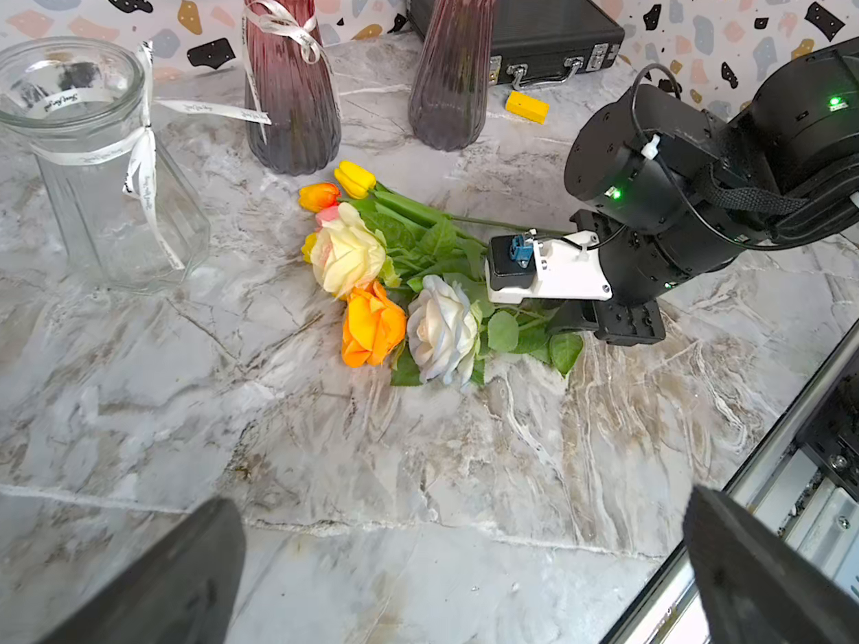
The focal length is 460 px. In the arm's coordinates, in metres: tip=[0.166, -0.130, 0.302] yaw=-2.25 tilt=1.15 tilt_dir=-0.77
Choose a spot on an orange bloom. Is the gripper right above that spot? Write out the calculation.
Orange bloom: at (373, 317)
Going straight down, the gripper lands at: (382, 611)
Error right in the picture ≈ -0.030 m
Error up in the picture ≈ 0.190 m
Picture right, in the arm's axes = (cos(yaw), sin(yaw)) = (cos(-2.25), sin(-2.25)) = (-0.628, -0.778)
Picture up, in the arm's axes = (-sin(yaw), cos(yaw)) = (0.778, -0.628)
Move = error right × picture right + error up × picture up = -0.030 × (-0.628, -0.778) + 0.190 × (0.778, -0.628) = (0.167, -0.096) m
Target = tip + move = (0.166, -0.130) + (0.167, -0.096) = (0.333, -0.226) m
Length of the move = √(0.167² + (-0.096)²) = 0.193 m
Lined up (within 0.02 m)? 0.193 ≥ 0.02, so no
